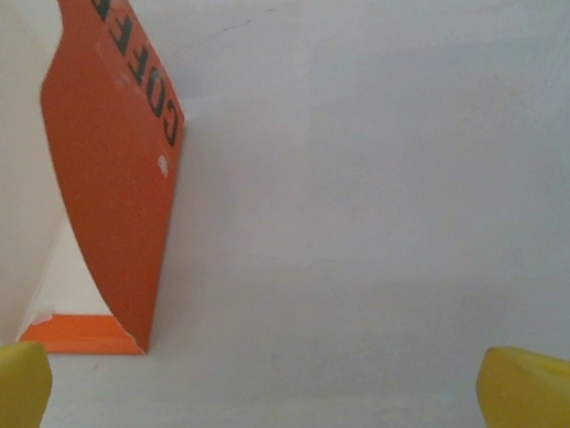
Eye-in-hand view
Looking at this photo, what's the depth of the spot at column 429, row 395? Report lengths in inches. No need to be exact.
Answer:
6
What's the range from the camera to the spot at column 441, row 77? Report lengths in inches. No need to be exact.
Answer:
10
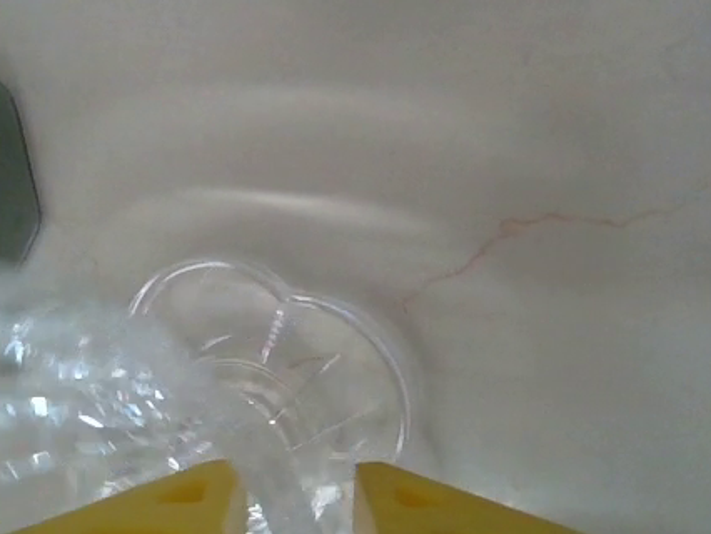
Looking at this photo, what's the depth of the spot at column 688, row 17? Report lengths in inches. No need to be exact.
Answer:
5
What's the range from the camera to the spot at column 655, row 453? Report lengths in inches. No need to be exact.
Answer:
6
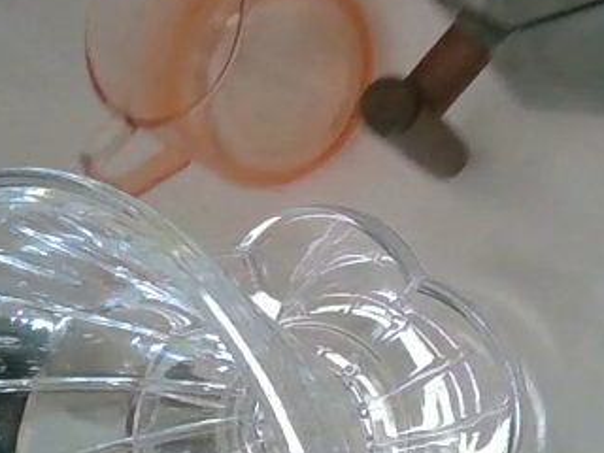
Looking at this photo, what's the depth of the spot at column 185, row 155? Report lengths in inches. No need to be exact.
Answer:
15
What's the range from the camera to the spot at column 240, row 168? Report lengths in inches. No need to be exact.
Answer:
14
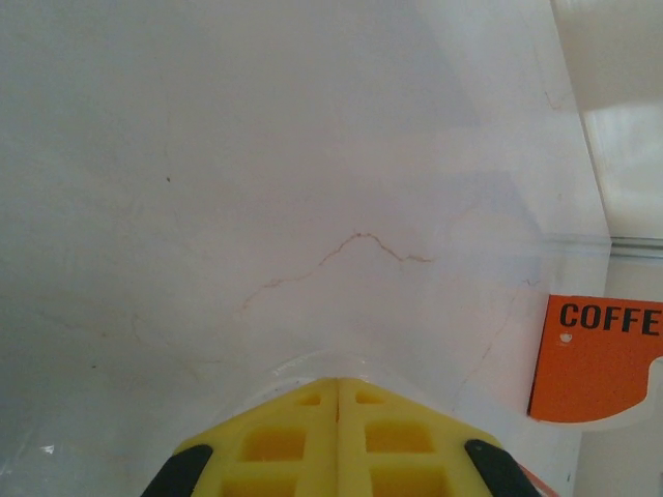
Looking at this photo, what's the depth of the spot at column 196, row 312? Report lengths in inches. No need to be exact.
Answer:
5
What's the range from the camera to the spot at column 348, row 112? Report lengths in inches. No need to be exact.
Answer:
6
